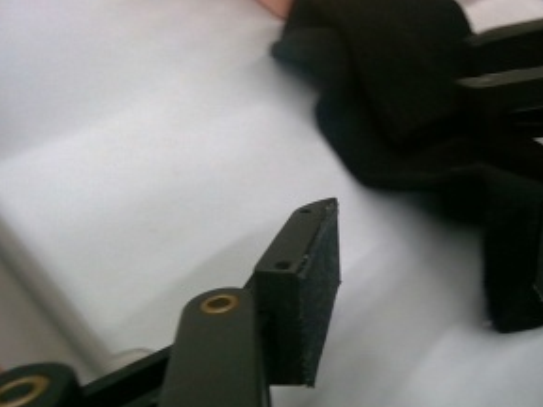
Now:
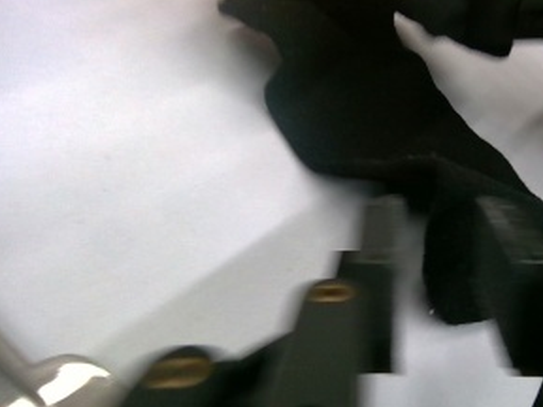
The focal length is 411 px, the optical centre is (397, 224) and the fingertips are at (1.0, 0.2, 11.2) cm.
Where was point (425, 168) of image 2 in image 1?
[474, 178]
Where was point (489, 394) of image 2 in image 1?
out of view
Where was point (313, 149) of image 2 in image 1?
[362, 163]
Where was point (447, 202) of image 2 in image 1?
[504, 210]
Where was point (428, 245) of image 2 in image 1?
[487, 255]
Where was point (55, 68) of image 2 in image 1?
[136, 95]
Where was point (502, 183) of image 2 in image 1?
out of view
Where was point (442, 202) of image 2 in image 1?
[498, 210]
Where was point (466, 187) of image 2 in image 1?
[522, 194]
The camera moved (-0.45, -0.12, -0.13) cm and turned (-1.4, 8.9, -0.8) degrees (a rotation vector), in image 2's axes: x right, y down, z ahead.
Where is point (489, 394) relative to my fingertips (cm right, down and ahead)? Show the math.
Match in image 1: out of view, so can't triangulate
Estimated depth ~ 12.5 cm
Right of the camera = (x - centre x) * depth / focal length = (489 - 397) * 12.5 / 411 = 2.8 cm
Down from the camera = (y - centre y) * depth / focal length = (394 - 224) * 12.5 / 411 = 5.2 cm
From the fingertips = (right, down, depth) - fingertips = (2.8, 5.2, 12.5) - (1.0, 0.2, 11.2) = (1.8, 5.0, 1.3) cm
Between the fingers? no
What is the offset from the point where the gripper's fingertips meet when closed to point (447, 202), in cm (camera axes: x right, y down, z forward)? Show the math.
Match in image 1: (504, 210)
Lens distortion: small
With the camera's turn undone = (504, 210) rotated by (1.4, -8.9, 0.8) degrees = (438, 201)
Disparity in x = 438 - 447 = -9 px, too small to triangulate
Estimated depth ~ 13.8 cm
Right of the camera = (x - centre x) * depth / focal length = (447 - 397) * 13.8 / 411 = 1.7 cm
Down from the camera = (y - centre y) * depth / focal length = (202 - 224) * 13.8 / 411 = -0.7 cm
From the fingertips = (right, down, depth) - fingertips = (1.7, -0.7, 13.8) - (1.0, 0.2, 11.2) = (0.7, -0.9, 2.6) cm
Between the fingers? no
